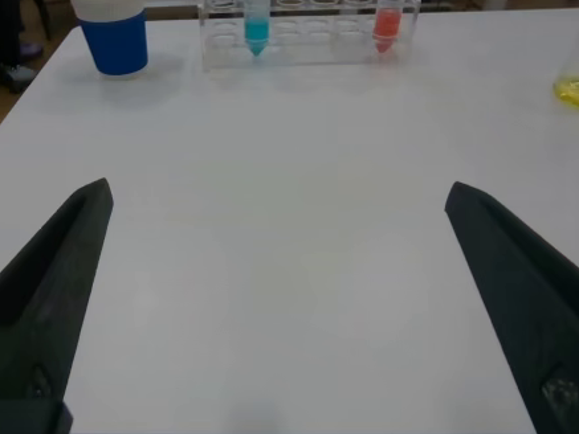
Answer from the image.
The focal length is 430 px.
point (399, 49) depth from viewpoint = 0.528 metres
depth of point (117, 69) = 0.454 metres
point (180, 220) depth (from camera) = 0.313 metres
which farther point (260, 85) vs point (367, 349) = point (260, 85)
